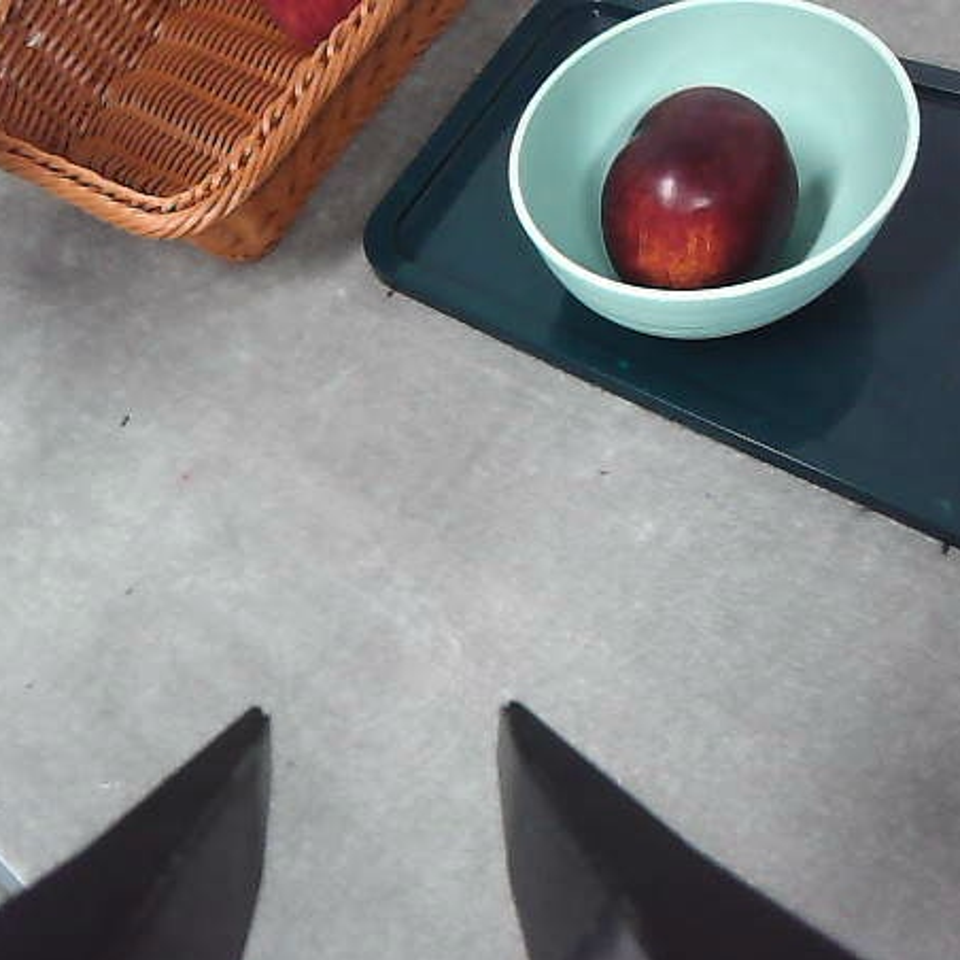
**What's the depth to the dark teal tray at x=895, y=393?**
Estimated at 30.4 cm.

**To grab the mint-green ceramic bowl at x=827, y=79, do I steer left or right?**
I'm going with right.

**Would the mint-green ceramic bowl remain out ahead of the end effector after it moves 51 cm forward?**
No.

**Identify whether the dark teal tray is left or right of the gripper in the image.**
From what I can see, right.

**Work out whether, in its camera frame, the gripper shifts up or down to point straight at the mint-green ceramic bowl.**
Move the hand up.

